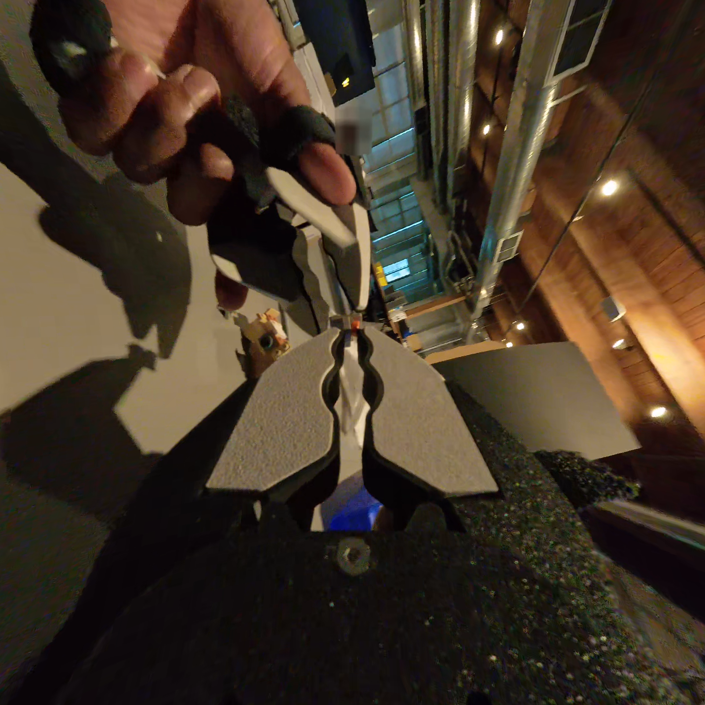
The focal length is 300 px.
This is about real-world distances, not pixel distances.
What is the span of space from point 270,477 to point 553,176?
4902mm

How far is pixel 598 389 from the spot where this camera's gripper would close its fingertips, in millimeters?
859

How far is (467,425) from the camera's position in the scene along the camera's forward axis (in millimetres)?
80

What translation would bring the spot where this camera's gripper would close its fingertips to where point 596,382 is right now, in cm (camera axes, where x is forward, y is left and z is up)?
(60.1, -61.4, -8.6)

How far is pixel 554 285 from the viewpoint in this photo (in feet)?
14.81

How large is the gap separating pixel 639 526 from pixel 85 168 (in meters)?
5.18

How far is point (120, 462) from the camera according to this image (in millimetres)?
136

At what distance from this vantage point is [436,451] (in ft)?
0.24

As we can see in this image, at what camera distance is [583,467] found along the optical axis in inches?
3.93

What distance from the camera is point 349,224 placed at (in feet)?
0.49

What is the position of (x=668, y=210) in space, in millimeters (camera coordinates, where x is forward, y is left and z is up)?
(2640, -2817, 1264)

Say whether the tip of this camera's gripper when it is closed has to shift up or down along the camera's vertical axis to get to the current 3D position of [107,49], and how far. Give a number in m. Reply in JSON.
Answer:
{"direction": "up", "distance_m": 0.106}

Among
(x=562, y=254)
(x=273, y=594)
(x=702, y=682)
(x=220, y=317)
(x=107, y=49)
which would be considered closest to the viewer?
(x=273, y=594)

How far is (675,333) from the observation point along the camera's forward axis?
2893mm

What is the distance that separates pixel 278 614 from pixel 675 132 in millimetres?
3653

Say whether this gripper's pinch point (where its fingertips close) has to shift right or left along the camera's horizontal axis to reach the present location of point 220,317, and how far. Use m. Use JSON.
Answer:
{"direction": "left", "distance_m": 0.111}

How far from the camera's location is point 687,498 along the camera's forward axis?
315.0cm

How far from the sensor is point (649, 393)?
11.777ft

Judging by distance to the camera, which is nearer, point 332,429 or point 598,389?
point 332,429

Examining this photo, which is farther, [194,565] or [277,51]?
[277,51]

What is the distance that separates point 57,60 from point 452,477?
0.20 m

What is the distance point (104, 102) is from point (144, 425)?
5.54 inches

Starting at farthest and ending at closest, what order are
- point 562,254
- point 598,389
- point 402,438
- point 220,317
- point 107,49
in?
point 562,254 > point 598,389 > point 220,317 > point 107,49 > point 402,438

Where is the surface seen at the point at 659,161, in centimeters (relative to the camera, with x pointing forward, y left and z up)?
(222.2, -230.4, 143.6)

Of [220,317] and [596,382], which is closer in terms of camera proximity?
[220,317]

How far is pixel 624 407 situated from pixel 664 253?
79.42 inches

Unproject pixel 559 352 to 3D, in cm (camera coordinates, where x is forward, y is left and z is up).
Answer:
(77.0, -54.0, 0.0)
